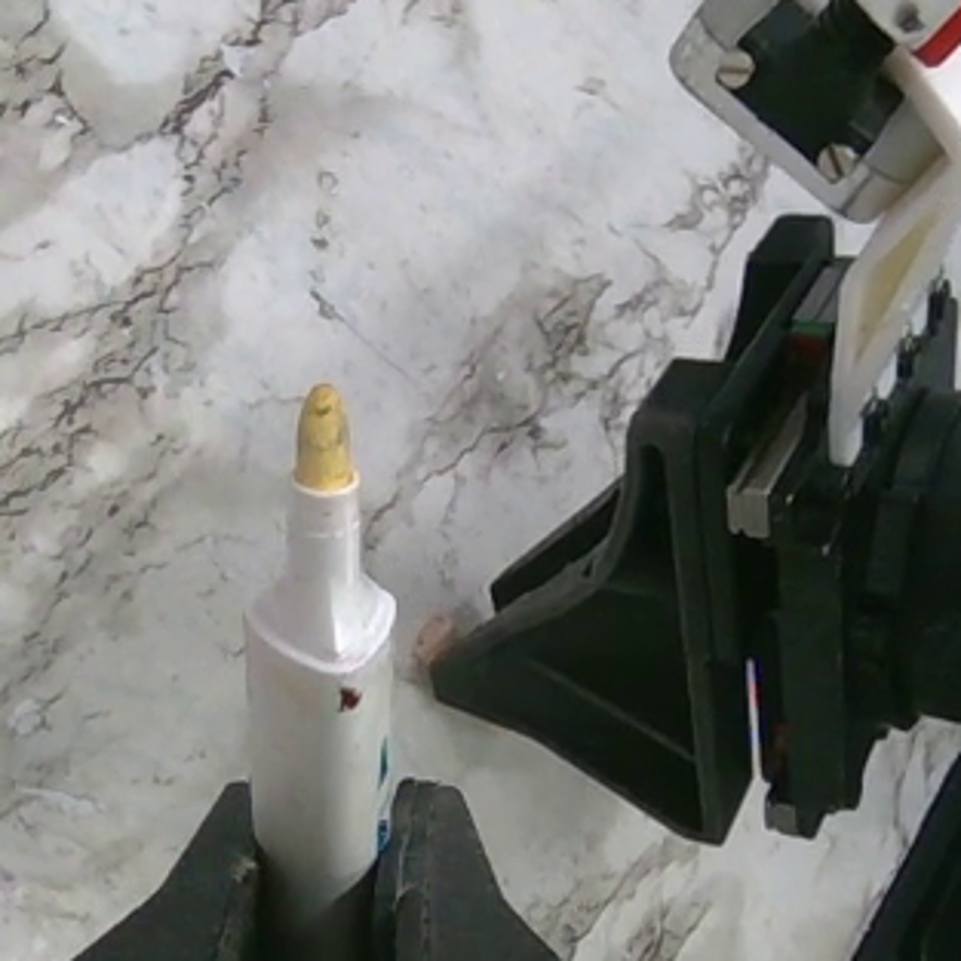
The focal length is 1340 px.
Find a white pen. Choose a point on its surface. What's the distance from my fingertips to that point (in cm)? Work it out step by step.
Where the fingertips would meet: at (340, 815), depth ≈ 14.9 cm
White pen: at (323, 609), depth ≈ 10.3 cm
Forward = object depth - fingertip depth = 10.3 - 14.9 = -4.6 cm
Right of the fingertips ≈ 0.1 cm
Down from the fingertips ≈ -2.2 cm
Distance = √(forward² + right² + down²) = √((-4.6)² + 0.1² + (-2.2)²) = 5.1 cm
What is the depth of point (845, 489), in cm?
20.8
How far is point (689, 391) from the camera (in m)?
0.216
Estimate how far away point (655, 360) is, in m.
0.408
